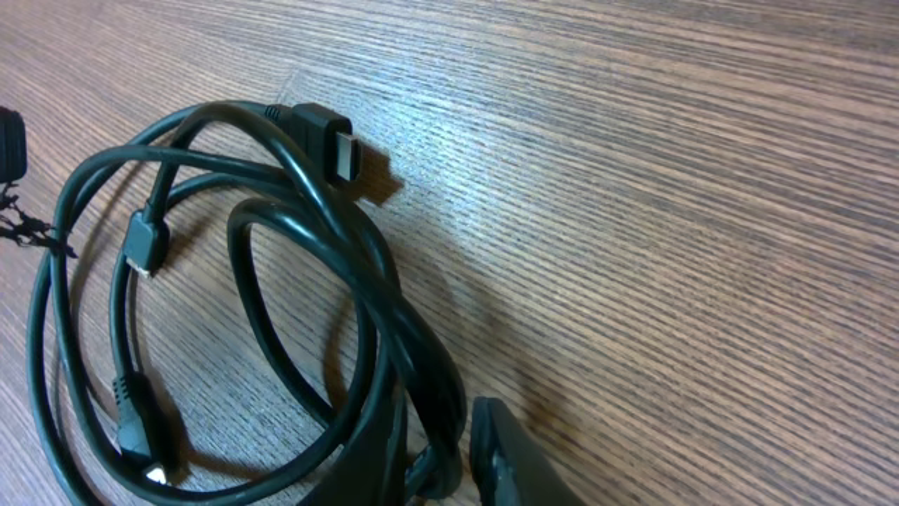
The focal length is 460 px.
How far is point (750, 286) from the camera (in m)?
0.106
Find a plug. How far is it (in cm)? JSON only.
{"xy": [313, 125], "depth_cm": 14.4}
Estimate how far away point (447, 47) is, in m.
0.155
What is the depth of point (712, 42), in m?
0.122
